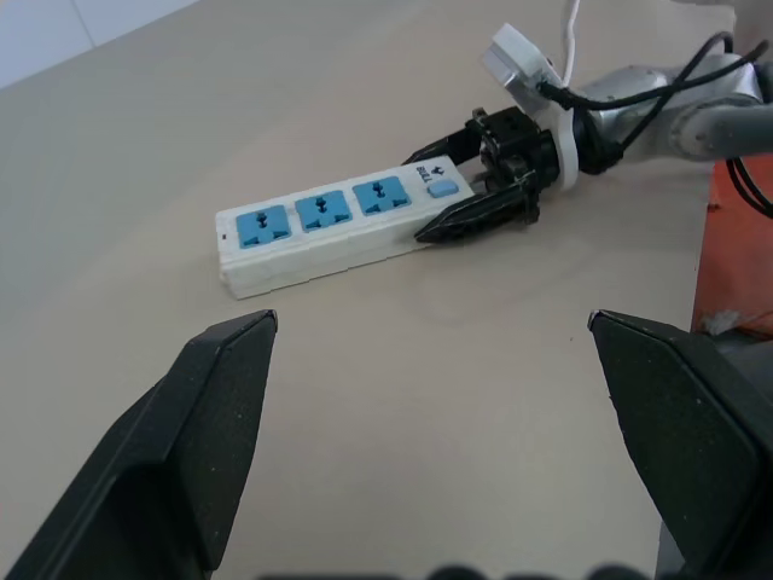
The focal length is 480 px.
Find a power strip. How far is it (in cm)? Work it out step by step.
Location: (288, 241)
Opposite edges: (219, 258), (472, 194)
Span in the image = sqrt((472 - 219)**2 + (258 - 194)**2) = 261 px
True span ~ 16.8 cm
Depth = focal length * true span / span in the image = 480 * 16.8 / 261 = 30.9 cm
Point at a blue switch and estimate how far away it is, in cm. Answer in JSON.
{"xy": [443, 187], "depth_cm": 31.9}
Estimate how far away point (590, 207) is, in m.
0.35
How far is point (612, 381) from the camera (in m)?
0.10
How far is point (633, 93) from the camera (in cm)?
30.8
